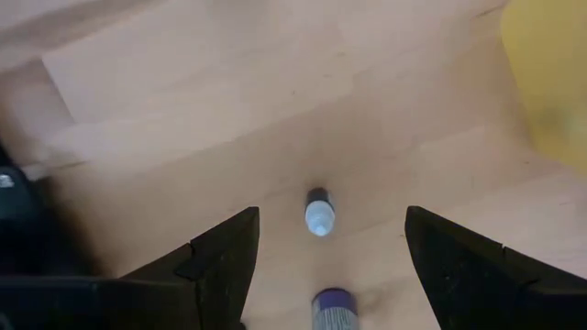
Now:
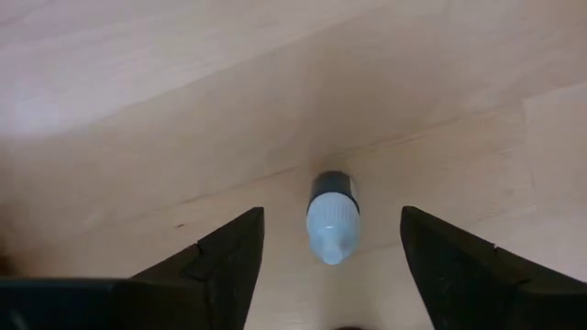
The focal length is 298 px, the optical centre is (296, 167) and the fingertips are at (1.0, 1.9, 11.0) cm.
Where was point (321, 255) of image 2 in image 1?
[314, 232]
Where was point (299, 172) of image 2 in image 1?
[298, 189]
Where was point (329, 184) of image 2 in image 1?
[316, 195]
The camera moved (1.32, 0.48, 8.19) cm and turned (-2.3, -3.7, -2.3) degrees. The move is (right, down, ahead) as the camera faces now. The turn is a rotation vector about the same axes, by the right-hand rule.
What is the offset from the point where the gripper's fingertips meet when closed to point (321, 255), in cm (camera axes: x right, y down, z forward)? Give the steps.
Match in image 1: (314, 232)
Lens distortion: small
Without the rotation = (314, 232) rotated by (2.3, 3.7, 2.3) degrees = (331, 221)
Shift in y = 221 - 255 = -34 px
Pixels from centre = 221 - 167 = 54 px
Depth = (focal length * move down - pixels from centre * move ahead) / shift = (298 * 0.48 - 54 * 8.19) / (-34) = (143.04 - 442.26) / (-34) = -299.22 / (-34) = 8.8 cm
Right of the camera = (x - centre x) * depth / focal length = (321 - 296) * 8.8 / 298 = 0.7 cm
Down from the camera = (y - centre y) * depth / focal length = (255 - 167) * 8.8 / 298 = 2.6 cm
From the fingertips = (right, down, depth) - fingertips = (0.7, 2.6, 8.8) - (1.0, 1.9, 11.0) = (-0.3, 0.7, -2.2) cm
Is that point where the fingertips would close? yes
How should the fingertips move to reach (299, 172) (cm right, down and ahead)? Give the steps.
Match in image 1: (298, 189)
Lens distortion: small
Without the rotation = (298, 189) rotated by (2.3, 3.7, 2.3) degrees = (317, 177)
Shift in x = 317 - 299 = 18 px
Pixels from centre = 317 - 296 = 21 px
Depth = (focal length * move right - pixels from centre * move ahead) / shift = (298 * 1.32 - 21 * 8.19) / 18 = (393.36 - 171.99) / 18 = 221.37 / 18 = 12.3 cm
Right of the camera = (x - centre x) * depth / focal length = (299 - 296) * 12.3 / 298 = 0.1 cm
Down from the camera = (y - centre y) * depth / focal length = (172 - 167) * 12.3 / 298 = 0.2 cm
From the fingertips = (right, down, depth) - fingertips = (0.1, 0.2, 12.3) - (1.0, 1.9, 11.0) = (-0.9, -1.7, 1.3) cm
Is that point where the fingertips would close? no
